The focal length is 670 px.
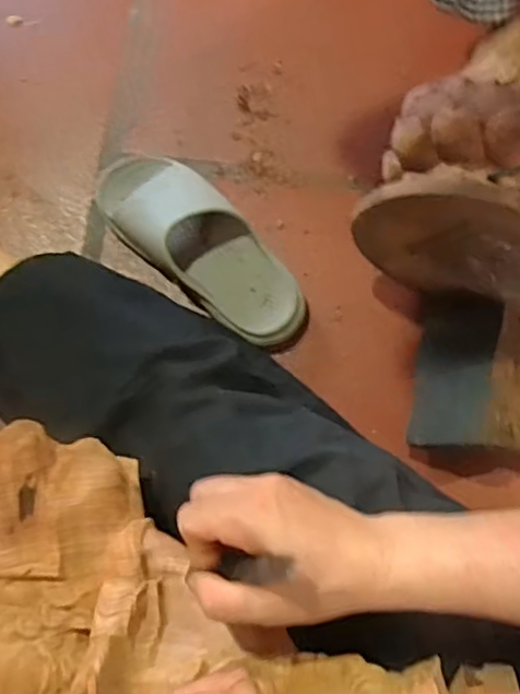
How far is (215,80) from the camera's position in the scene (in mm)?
757

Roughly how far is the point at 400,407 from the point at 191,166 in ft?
1.11

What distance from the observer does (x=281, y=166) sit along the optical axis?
0.73 m

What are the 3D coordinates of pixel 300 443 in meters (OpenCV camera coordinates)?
(0.031, 0.071, 0.500)

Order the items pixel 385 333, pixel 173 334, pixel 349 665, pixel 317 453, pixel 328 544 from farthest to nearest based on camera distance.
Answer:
pixel 385 333 → pixel 173 334 → pixel 317 453 → pixel 349 665 → pixel 328 544

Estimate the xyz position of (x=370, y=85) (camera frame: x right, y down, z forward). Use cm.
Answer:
(12.7, -29.8, 74.2)

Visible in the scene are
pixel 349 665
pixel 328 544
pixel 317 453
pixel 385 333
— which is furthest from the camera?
pixel 385 333

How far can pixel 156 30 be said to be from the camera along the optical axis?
0.78 metres

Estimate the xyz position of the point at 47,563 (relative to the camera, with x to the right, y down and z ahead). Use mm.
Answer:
(-135, 137, 441)

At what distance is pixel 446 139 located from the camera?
531mm

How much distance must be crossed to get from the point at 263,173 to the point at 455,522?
0.47 meters

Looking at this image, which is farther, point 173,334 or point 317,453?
point 173,334

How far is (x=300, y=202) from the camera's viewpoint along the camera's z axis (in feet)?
2.36

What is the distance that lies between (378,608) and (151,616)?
155 millimetres

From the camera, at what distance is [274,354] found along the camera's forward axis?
677mm

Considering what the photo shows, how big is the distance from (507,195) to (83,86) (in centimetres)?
51.5

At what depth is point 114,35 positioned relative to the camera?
775mm

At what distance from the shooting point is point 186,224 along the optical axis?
2.226 ft

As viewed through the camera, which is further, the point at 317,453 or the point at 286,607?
the point at 317,453

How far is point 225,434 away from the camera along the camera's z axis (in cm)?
50.6

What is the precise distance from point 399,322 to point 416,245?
11.9 centimetres

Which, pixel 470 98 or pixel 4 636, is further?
pixel 470 98

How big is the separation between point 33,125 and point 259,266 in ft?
1.01
